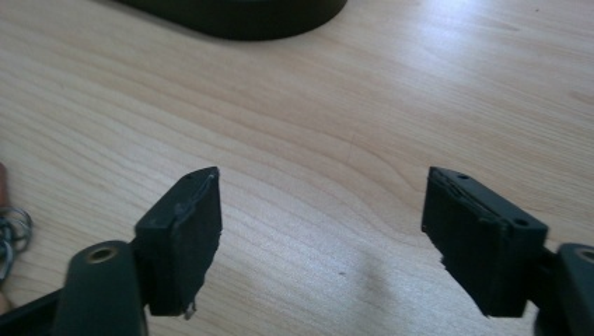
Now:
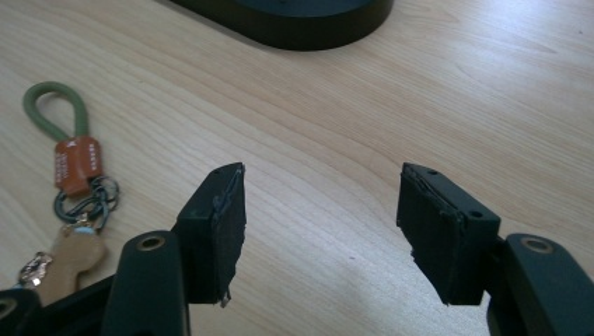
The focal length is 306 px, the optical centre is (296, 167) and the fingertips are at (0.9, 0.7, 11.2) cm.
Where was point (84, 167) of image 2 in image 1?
out of view
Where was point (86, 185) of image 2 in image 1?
out of view
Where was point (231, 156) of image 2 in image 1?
[182, 165]
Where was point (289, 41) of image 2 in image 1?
[241, 31]
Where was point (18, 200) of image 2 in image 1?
out of view
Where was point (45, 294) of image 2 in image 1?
out of view
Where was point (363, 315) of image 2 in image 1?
out of view
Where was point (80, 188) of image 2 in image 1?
out of view
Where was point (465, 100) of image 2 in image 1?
[439, 81]
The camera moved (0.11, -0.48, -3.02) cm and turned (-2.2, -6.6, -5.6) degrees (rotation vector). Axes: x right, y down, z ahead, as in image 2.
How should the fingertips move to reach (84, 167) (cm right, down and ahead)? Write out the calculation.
Same point in image 1: out of view, so can't triangulate
Estimated depth ≈ 18.1 cm
Right of the camera ≈ -12.7 cm
Down from the camera ≈ 0.0 cm
From the fingertips = (right, down, depth) − fingertips = (-12.7, 0.0, 18.1) − (0.9, 0.7, 11.2) = (-13.6, -0.7, 6.9) cm
Between the fingers? no
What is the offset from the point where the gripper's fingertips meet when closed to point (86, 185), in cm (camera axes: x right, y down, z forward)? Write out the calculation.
Same point in image 1: out of view, so can't triangulate
Estimated depth ≈ 17.6 cm
Right of the camera = (x − centre x) × depth / focal length = (86 − 296) × 17.6 / 306 = -12.1 cm
Down from the camera = (y − centre y) × depth / focal length = (185 − 167) × 17.6 / 306 = 1.0 cm
From the fingertips = (right, down, depth) − fingertips = (-12.1, 1.0, 17.6) − (0.9, 0.7, 11.2) = (-13.0, 0.3, 6.4) cm
Between the fingers? no
